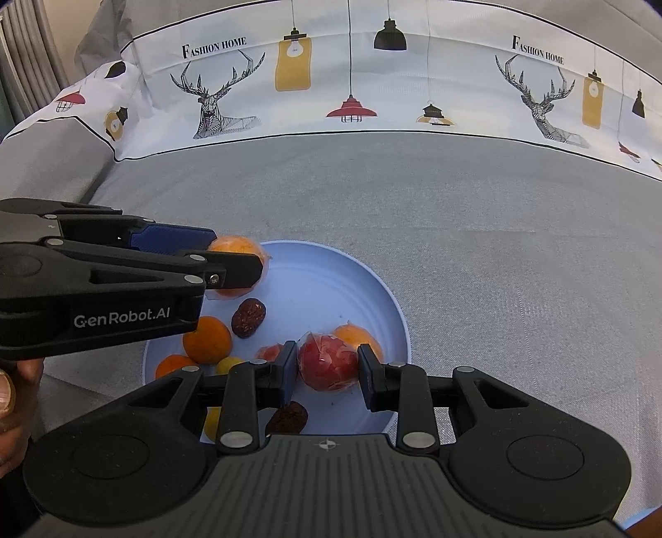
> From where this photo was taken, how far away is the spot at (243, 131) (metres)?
Looking through the camera, the spot at (243, 131) is about 0.461 metres away.
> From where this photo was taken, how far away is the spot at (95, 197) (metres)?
Looking through the camera, the spot at (95, 197) is about 0.396 metres away.
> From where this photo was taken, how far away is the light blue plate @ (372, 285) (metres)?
Looking through the camera, the light blue plate @ (372, 285) is about 0.242 metres away.
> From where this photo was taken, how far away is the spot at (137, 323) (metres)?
Looking through the camera, the spot at (137, 323) is about 0.083 metres away.
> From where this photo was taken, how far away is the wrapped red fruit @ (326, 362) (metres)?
Looking through the camera, the wrapped red fruit @ (326, 362) is about 0.132 metres away.
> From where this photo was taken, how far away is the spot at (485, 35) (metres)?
Looking through the camera, the spot at (485, 35) is about 0.374 metres away.
